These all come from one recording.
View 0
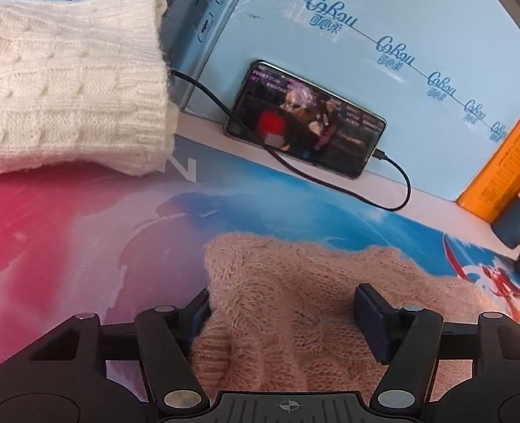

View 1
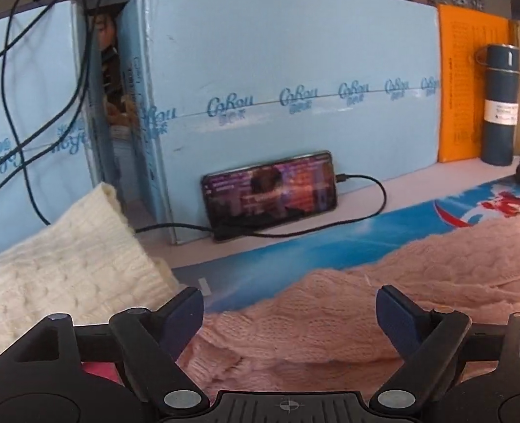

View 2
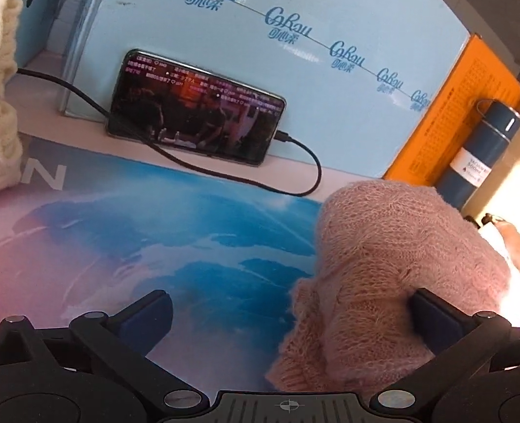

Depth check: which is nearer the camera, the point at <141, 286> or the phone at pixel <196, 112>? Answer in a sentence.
Between the point at <141, 286> and the phone at pixel <196, 112>, the one closer to the camera is the point at <141, 286>.
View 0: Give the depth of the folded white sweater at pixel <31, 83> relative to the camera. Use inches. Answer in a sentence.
The camera sees the folded white sweater at pixel <31, 83> at a depth of 5.2 in.
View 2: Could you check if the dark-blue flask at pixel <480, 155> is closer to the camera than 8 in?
nope
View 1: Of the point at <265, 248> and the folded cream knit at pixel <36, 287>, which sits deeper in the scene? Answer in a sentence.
Of the two, the point at <265, 248> and the folded cream knit at pixel <36, 287>, the farther is the point at <265, 248>.
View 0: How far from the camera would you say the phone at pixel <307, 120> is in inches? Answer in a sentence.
Measured from the camera, the phone at pixel <307, 120> is 13.0 in away.
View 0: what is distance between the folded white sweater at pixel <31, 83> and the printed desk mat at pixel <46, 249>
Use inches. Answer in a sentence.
The real-world distance between the folded white sweater at pixel <31, 83> and the printed desk mat at pixel <46, 249> is approximately 2.9 in.
